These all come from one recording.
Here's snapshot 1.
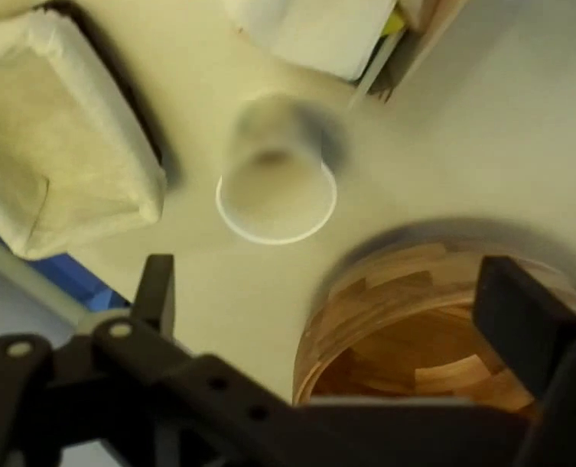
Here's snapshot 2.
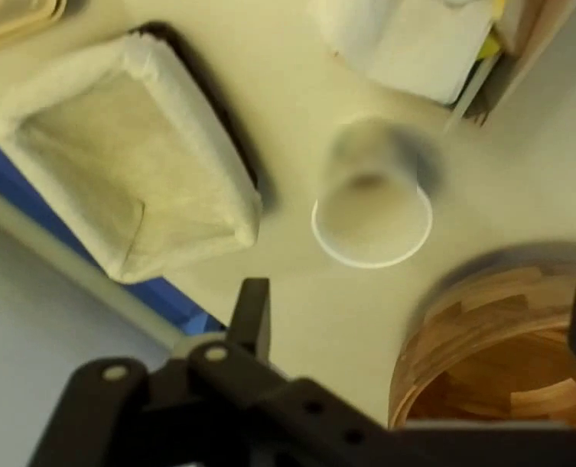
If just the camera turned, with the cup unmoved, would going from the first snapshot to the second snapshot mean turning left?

Yes

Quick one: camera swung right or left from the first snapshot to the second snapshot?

Left

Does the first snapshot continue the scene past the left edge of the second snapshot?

No

